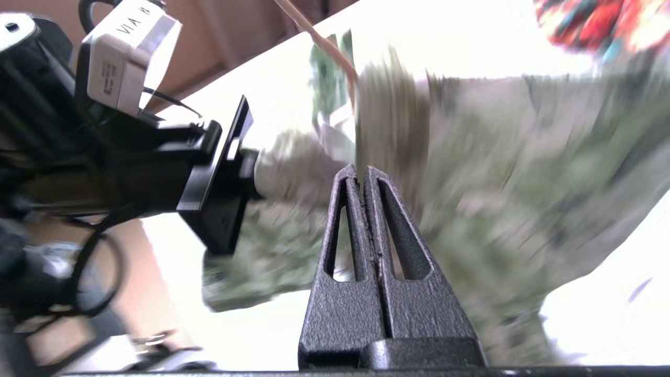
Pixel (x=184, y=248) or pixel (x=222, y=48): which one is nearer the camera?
pixel (x=184, y=248)
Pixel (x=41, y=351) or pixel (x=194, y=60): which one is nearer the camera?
pixel (x=41, y=351)
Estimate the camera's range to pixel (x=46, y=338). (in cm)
about 52.0 cm
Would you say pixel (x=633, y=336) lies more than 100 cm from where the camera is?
no
